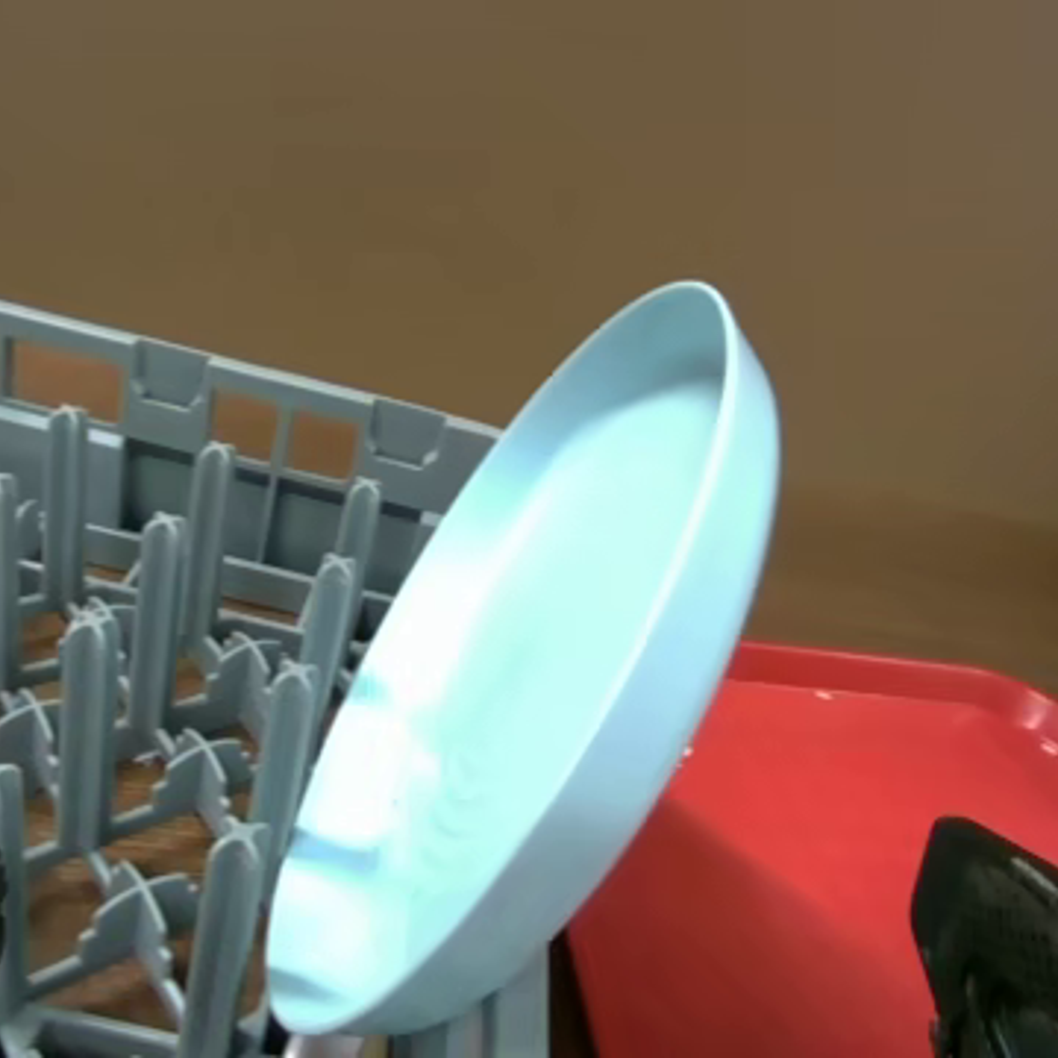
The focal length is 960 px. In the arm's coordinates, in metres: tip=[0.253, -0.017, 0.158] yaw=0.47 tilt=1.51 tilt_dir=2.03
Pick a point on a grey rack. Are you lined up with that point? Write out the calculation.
Grey rack: at (254, 545)
Going straight down, the gripper lands: below the picture
Offset right in the picture ≈ -0.057 m
Offset up in the picture ≈ 0.299 m
Picture right, in the arm's axes = (cos(yaw), sin(yaw)) = (cos(0.47), sin(0.47)) = (0.892, 0.453)
Picture up, in the arm's axes = (-sin(yaw), cos(yaw)) = (-0.453, 0.892)
Move = offset right * picture right + offset up * picture up = -0.057 * (0.892, 0.453) + 0.299 * (-0.453, 0.892) = (-0.186, 0.241) m
Goal = tip + move = (0.253, -0.017) + (-0.186, 0.241) = (0.067, 0.224) m
Length of the move = sqrt((-0.186)^2 + 0.241^2) = 0.304 m
Lined up (within 0.02 m)? 0.304 >= 0.02, so no
